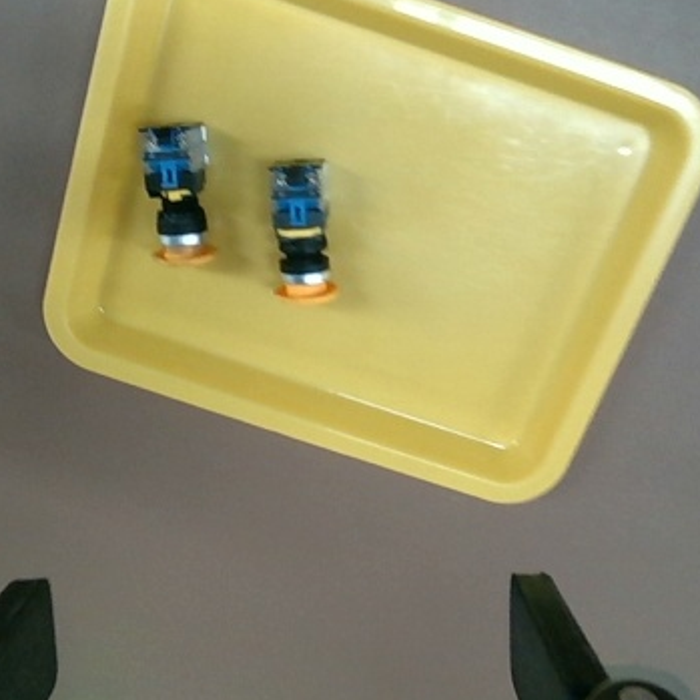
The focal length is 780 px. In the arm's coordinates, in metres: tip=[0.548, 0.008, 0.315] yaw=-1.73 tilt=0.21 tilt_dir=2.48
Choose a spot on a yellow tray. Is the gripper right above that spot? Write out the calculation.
Yellow tray: at (518, 173)
Spot straight below the gripper: (362, 249)
Offset right in the picture ≈ 0.090 m
Offset up in the picture ≈ 0.046 m
Picture right, in the arm's axes = (cos(yaw), sin(yaw)) = (cos(-1.73), sin(-1.73)) = (-0.159, -0.987)
Picture up, in the arm's axes = (-sin(yaw), cos(yaw)) = (0.987, -0.159)
Move = offset right · picture right + offset up · picture up = 0.090 · (-0.159, -0.987) + 0.046 · (0.987, -0.159) = (0.031, -0.096) m
Goal = tip + move = (0.548, 0.008) + (0.031, -0.096) = (0.579, -0.088) m
Length of the move = √(0.031² + (-0.096)²) = 0.101 m
Lined up (within 0.02 m)? 0.101 ≥ 0.02, so no
